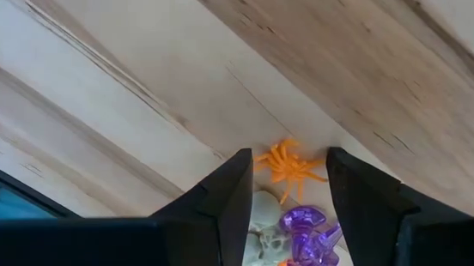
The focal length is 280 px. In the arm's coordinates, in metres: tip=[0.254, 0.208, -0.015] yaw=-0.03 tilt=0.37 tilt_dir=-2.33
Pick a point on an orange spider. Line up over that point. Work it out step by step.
Orange spider: pixel (289, 167)
Going straight down, the gripper lands at: (295, 159)
Error right in the picture ≈ -0.001 m
Error up in the picture ≈ 0.000 m
Picture right, in the arm's axes = (cos(yaw), sin(yaw)) = (cos(-0.03), sin(-0.03)) = (1.000, -0.030)
Picture up, in the arm's axes = (-sin(yaw), cos(yaw)) = (0.030, 1.000)
Move = error right × picture right + error up × picture up = -0.001 × (1.000, -0.030) + 0.000 × (0.030, 1.000) = (-0.001, 0.000) m
New position = tip + move = (0.254, 0.208) + (-0.001, 0.000) = (0.253, 0.208) m
Distance to move = √((-0.001)² + 0.000²) = 0.001 m
Lined up before moving (within 0.02 m)? 0.001 < 0.02, so yes
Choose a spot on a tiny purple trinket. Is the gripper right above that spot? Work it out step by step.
Tiny purple trinket: pixel (313, 244)
Going straight down, the gripper lands at: (295, 159)
Error right in the picture ≈ 0.012 m
Error up in the picture ≈ -0.042 m
Picture right, in the arm's axes = (cos(yaw), sin(yaw)) = (cos(-0.03), sin(-0.03)) = (1.000, -0.030)
Picture up, in the arm's axes = (-sin(yaw), cos(yaw)) = (0.030, 1.000)
Move = error right × picture right + error up × picture up = 0.012 × (1.000, -0.030) + (-0.042) × (0.030, 1.000) = (0.011, -0.042) m
New position = tip + move = (0.254, 0.208) + (0.011, -0.042) = (0.265, 0.166) m
Distance to move = √(0.011² + (-0.042)²) = 0.043 m
Lined up (within 0.02 m)? 0.043 ≥ 0.02, so no
